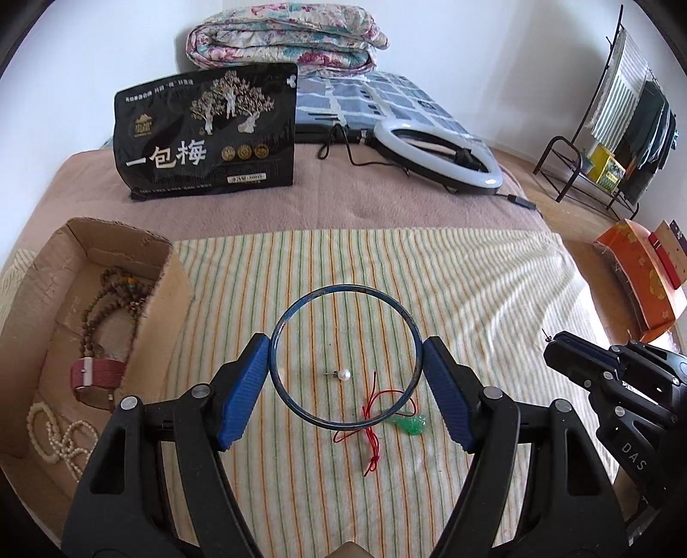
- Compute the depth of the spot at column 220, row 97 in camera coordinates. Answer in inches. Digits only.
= 8.7
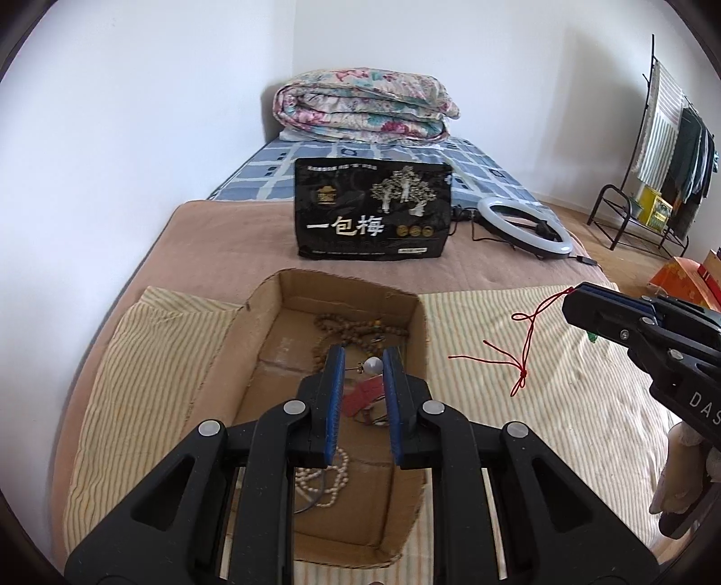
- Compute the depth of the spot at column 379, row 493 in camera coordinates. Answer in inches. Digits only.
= 7.4
